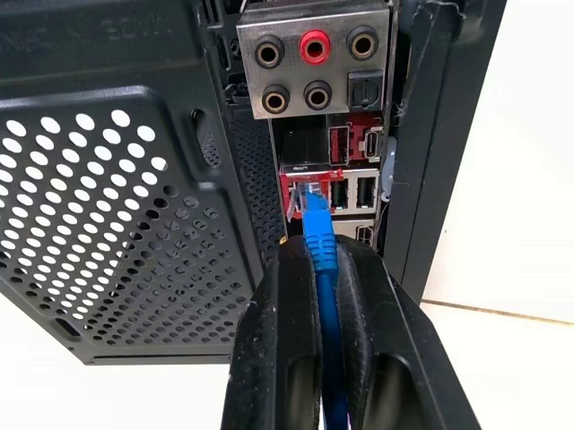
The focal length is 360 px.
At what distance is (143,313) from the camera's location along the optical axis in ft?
0.530

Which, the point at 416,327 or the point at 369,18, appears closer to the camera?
the point at 416,327

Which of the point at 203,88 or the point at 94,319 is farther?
the point at 94,319

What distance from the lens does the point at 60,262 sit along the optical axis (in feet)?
0.451

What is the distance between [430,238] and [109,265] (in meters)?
0.123

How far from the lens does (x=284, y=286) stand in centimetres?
7.0

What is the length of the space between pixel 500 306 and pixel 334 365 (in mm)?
175

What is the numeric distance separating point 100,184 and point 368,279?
0.284ft

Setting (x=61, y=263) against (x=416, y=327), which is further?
(x=61, y=263)

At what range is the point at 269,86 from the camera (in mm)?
95

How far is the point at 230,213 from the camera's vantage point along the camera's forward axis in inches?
4.63

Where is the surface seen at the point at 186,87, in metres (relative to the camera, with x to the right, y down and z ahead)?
(-0.024, -0.032, 0.089)

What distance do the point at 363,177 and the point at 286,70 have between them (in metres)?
0.041

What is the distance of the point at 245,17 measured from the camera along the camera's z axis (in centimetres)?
8.6

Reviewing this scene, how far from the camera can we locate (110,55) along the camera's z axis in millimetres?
83

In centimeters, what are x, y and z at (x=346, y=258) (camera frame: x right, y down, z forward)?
(1.4, 1.0, 7.8)

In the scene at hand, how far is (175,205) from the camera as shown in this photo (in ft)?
0.377

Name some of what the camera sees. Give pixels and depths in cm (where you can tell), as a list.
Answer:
- blue ethernet cable (320,236)
- port (300,192): 11.7 cm
